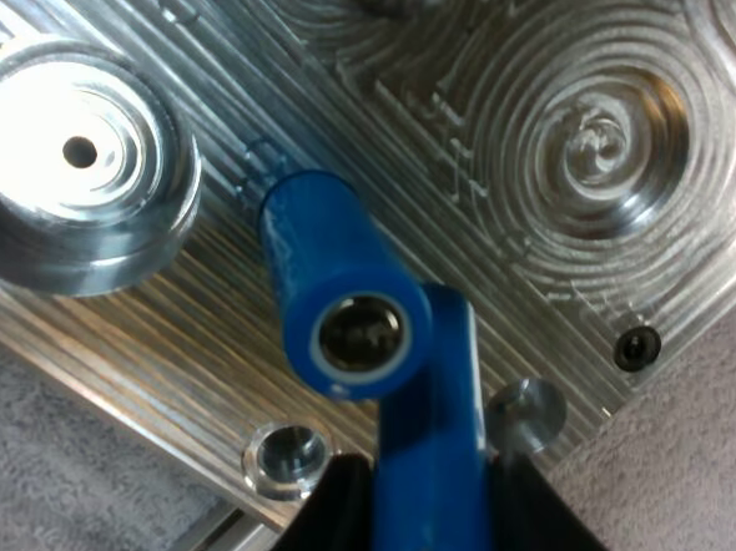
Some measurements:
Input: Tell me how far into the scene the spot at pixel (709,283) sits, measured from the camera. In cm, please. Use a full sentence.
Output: The camera sees the spot at pixel (709,283) at a depth of 15.2 cm.
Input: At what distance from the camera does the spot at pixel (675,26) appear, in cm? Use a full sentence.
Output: The camera sees the spot at pixel (675,26) at a depth of 12.9 cm.
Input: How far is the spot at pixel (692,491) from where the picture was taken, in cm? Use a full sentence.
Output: In this image, the depth of the spot at pixel (692,491) is roughly 25.4 cm.
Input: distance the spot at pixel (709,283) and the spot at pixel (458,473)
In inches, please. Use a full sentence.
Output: The segment joining the spot at pixel (709,283) and the spot at pixel (458,473) has a length of 3.2 in.
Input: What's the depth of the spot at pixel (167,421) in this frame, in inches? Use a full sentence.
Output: The spot at pixel (167,421) sits 5.4 in from the camera.
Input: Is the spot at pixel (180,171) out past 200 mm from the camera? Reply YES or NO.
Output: NO
